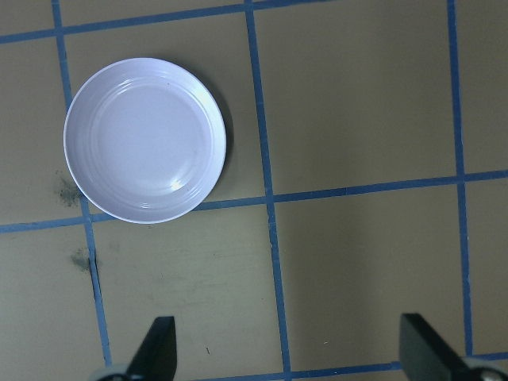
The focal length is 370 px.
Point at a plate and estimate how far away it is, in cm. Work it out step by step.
Pixel: (145, 134)
Edge pixels: (144, 58), (144, 223)
Apparent size = 223 - 58 = 165 px
Physical size ≈ 20.1 cm
Distance = focal length * physical size / apparent size = 370 * 20.1 / 165 = 45.1 cm
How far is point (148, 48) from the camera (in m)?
0.461
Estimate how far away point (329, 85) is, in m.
0.458
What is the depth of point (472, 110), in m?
0.454
